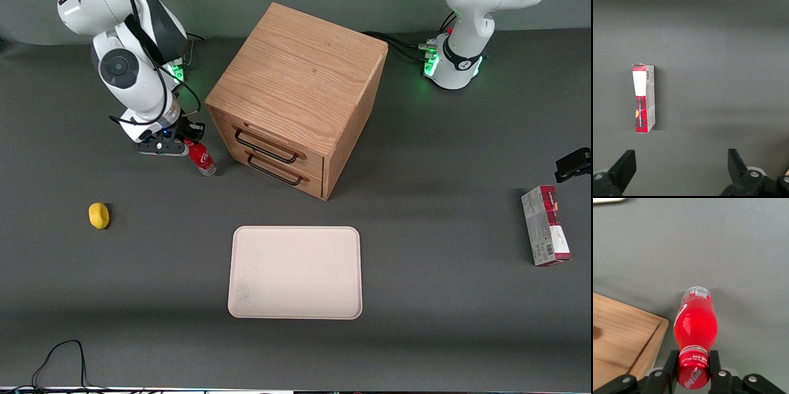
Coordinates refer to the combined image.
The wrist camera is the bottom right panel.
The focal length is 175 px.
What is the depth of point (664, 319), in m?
0.362
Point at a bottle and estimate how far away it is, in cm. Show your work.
Pixel: (694, 325)
Opposite edges: (674, 337), (716, 337)
Size in pixels = 716 - 674 = 42 px
Actual size ≈ 4.4 cm
Distance = focal length * actual size / size in pixels = 175 * 4.4 / 42 = 18.3 cm
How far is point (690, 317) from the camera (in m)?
0.187
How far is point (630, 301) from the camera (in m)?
0.357
